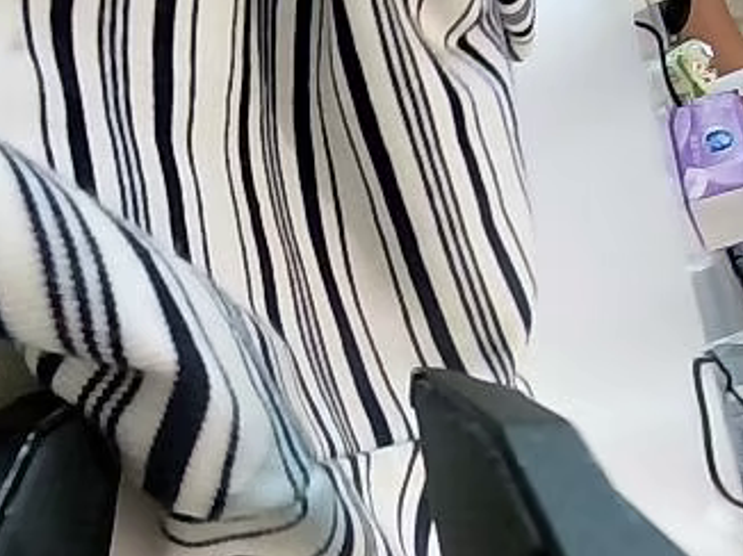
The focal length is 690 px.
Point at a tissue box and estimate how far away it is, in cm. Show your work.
Position in the image: (721, 174)
Opposite edges: (700, 101), (740, 242)
Span in pixels = √((740 − 700)² + (242 − 101)²) = 147 px
Real span ≈ 15.2 cm
Distance = focal length × real span / span in pixels = 690 × 15.2 / 147 = 71.3 cm
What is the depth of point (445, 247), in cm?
15.3
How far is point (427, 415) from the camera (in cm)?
8.5
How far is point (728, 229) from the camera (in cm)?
72.4
